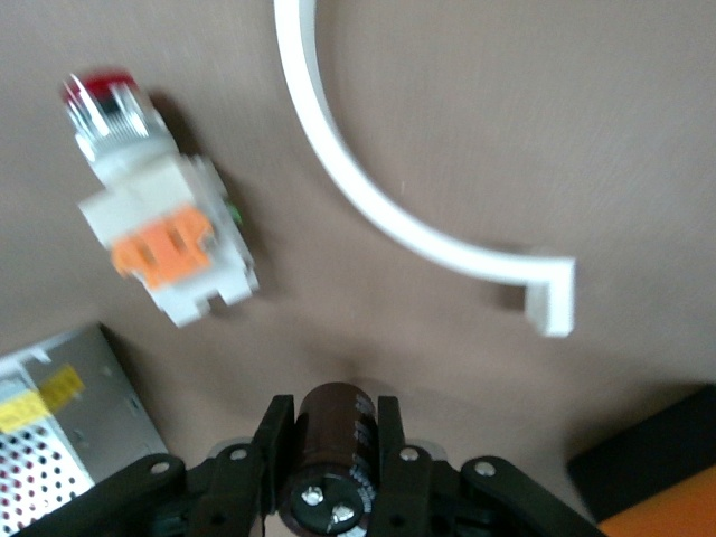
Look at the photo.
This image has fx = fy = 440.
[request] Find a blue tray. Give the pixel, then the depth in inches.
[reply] not in the image
